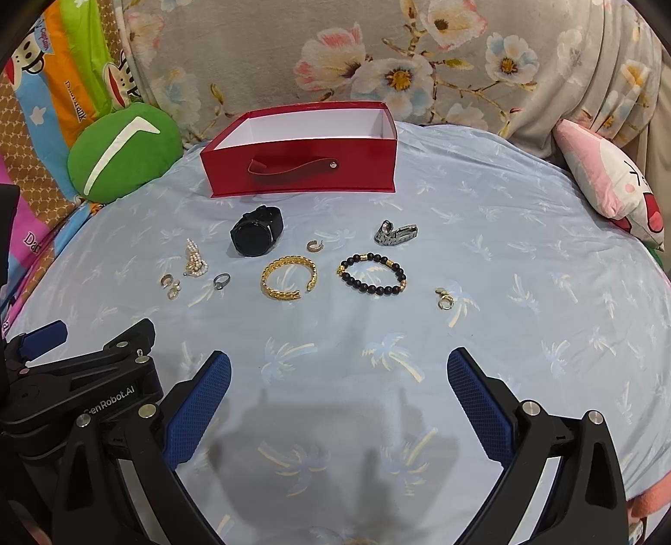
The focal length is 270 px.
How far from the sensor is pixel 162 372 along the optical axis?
0.657ft

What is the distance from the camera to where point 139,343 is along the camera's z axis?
11.5 cm

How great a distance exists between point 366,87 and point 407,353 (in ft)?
2.113

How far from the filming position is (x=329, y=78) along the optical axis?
21.27 inches

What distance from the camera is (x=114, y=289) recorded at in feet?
0.922

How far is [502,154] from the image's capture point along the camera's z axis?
1.785 ft

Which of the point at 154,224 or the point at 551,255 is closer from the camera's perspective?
the point at 551,255

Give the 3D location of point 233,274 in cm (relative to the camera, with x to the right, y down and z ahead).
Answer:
(-11.6, 0.2, 29.1)

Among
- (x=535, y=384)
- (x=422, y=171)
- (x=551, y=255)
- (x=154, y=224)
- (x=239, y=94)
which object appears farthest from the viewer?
(x=239, y=94)

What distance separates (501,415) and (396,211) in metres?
0.338

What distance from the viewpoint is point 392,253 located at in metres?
0.306

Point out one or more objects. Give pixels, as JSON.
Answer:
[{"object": "beaded bracelet", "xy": [372, 274]}]

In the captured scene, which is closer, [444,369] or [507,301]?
[444,369]

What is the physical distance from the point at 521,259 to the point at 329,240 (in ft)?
0.831

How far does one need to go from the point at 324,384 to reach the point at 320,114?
0.562 metres

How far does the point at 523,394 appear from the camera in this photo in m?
0.169

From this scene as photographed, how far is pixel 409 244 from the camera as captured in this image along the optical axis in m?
0.317

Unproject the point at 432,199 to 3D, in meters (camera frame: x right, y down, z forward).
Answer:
(0.154, -0.117, 0.398)
